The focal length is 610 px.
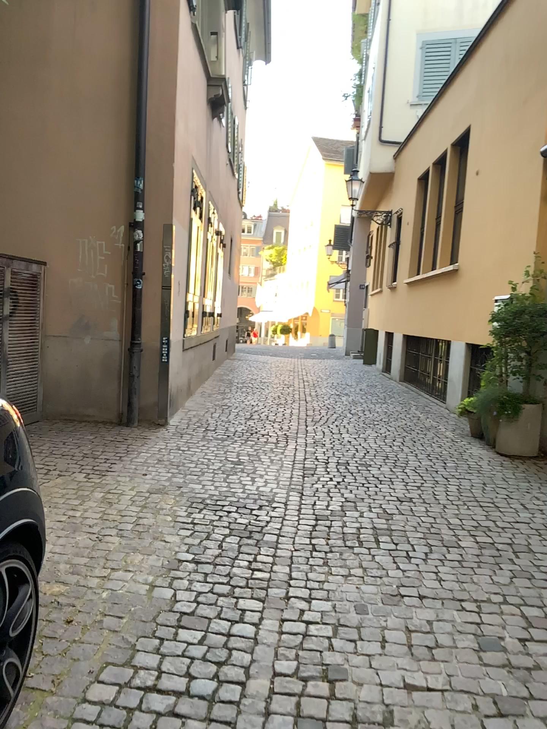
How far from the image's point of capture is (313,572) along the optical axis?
3.02 meters

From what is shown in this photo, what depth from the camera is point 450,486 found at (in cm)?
463

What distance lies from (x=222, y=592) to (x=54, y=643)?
77 centimetres

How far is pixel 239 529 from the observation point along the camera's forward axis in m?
3.56

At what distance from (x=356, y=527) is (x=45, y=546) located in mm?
1776

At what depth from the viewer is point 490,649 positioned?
2.38m

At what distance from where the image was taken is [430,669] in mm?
2223

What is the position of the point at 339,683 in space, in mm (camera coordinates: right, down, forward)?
(233, 1144, 2121)

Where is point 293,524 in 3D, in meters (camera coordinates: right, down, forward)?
(0.13, 1.03, 3.72)

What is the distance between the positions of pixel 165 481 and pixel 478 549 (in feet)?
7.25

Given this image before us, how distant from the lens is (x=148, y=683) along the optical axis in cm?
207

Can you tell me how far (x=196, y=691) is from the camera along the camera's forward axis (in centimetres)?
204

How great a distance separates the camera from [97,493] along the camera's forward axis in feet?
13.1

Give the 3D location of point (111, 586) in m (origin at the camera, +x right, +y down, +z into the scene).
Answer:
(-0.72, 1.03, 2.70)

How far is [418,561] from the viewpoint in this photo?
3217 mm
